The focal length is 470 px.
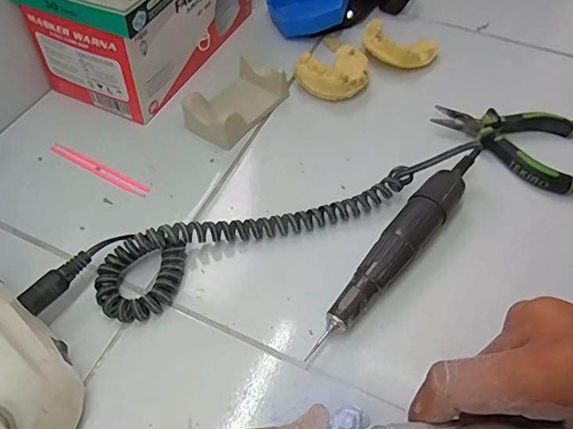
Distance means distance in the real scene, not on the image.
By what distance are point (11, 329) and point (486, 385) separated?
0.22 meters

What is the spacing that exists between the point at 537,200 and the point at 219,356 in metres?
0.26

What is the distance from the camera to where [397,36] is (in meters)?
0.52

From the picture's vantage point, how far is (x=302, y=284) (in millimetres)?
315

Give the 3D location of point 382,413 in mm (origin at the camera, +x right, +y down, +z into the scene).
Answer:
(55, 114, 272)

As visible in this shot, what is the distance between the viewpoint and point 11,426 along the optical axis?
8.26 inches

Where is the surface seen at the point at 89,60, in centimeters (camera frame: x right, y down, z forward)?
(-15.2, -11.9, 35.3)

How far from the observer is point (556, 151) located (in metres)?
0.40

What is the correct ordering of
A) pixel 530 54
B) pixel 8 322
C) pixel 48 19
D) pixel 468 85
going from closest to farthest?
1. pixel 8 322
2. pixel 48 19
3. pixel 530 54
4. pixel 468 85

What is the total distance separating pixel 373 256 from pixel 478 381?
11.3cm

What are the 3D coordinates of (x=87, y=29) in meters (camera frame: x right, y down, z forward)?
(-0.143, -0.133, 0.329)

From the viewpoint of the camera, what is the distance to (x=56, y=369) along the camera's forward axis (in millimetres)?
236

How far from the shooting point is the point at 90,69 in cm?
36.1

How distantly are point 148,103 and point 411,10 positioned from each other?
0.30 m

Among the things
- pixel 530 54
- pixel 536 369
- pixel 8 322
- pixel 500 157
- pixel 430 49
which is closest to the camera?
pixel 536 369

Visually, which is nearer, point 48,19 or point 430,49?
point 48,19

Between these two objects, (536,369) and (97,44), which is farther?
(97,44)

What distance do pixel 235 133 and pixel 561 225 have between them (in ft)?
0.84

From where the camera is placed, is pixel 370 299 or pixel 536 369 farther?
pixel 370 299

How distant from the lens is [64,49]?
0.35 meters

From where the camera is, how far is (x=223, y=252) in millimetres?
324

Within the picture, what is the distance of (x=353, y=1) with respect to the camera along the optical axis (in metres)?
0.51

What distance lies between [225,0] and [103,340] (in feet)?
1.04
